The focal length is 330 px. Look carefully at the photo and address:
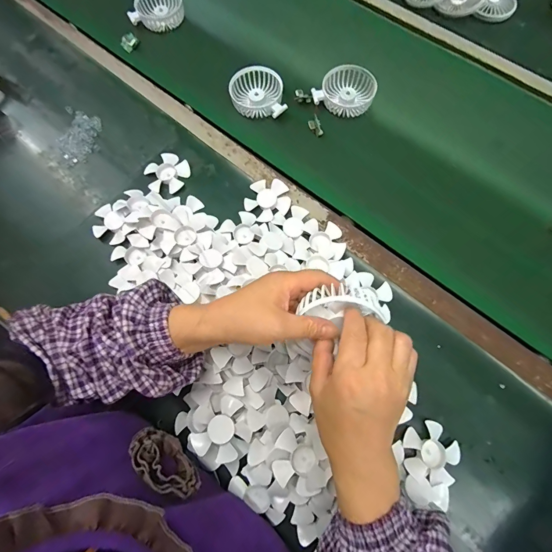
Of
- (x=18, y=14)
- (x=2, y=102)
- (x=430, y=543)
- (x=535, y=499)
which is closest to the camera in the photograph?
(x=430, y=543)

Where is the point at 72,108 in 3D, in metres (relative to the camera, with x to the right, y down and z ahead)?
(-0.361, -0.296, 0.575)

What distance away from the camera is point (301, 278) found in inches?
12.06

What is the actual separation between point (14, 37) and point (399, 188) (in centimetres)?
82.3

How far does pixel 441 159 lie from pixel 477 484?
1.625 ft

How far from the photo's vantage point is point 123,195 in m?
0.511

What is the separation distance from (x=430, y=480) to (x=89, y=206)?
61.4 cm

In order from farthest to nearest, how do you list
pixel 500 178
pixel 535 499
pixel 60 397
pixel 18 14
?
pixel 18 14 > pixel 500 178 > pixel 535 499 > pixel 60 397

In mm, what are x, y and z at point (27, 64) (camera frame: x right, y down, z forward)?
(-477, -405, 624)

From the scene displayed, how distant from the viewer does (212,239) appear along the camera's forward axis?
1.535 feet

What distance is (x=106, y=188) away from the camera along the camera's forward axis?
0.526 metres

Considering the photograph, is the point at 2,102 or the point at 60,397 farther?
the point at 2,102

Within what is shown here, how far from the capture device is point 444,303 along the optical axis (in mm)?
458

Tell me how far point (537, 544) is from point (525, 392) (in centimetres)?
17.6

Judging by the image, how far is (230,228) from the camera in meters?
0.490

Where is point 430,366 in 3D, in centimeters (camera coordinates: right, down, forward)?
(20.7, 12.1, 43.6)

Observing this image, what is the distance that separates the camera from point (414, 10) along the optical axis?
638 mm

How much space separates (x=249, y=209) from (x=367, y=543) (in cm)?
41.5

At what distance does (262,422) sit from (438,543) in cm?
19.5

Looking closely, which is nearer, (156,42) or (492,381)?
(492,381)

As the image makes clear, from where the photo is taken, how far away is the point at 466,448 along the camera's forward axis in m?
0.406

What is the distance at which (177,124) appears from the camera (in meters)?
0.562
